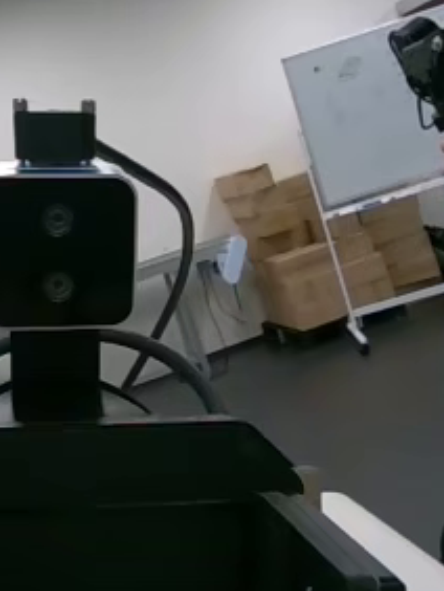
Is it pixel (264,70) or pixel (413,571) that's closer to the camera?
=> Pixel (413,571)
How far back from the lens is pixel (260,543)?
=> Around 0.7 ft
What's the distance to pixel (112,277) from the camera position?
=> Around 0.7 ft
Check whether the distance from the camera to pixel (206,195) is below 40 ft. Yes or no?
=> Yes
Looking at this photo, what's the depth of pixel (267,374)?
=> Around 16.2 ft
